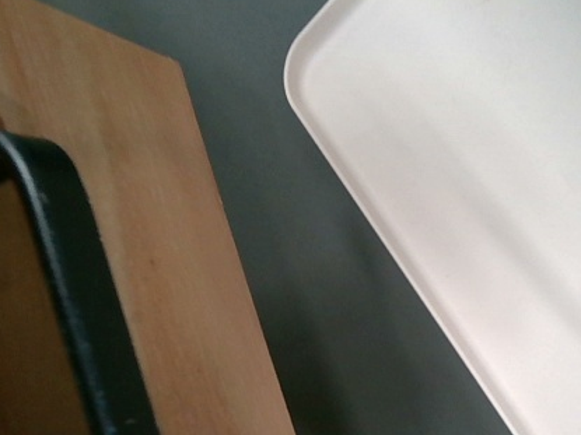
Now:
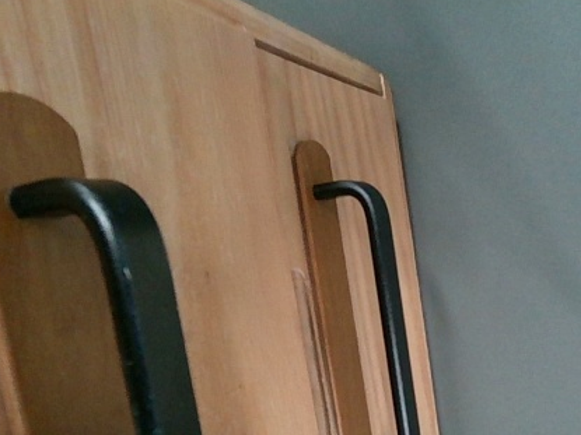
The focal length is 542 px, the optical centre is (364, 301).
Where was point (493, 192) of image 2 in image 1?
hidden
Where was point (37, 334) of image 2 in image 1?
moved
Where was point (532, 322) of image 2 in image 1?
hidden
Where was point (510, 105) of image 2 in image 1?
hidden
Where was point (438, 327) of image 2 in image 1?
hidden
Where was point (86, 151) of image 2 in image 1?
out of view
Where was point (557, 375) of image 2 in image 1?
out of view
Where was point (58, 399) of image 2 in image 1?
moved
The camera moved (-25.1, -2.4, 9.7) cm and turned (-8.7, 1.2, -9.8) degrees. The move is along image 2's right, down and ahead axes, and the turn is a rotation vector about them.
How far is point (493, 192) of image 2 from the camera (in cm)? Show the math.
Same point in image 1: hidden, so can't triangulate
Depth ≈ 34.5 cm
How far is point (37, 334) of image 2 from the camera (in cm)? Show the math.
Same point in image 1: it moved, so can't triangulate
Depth ≈ 11.9 cm
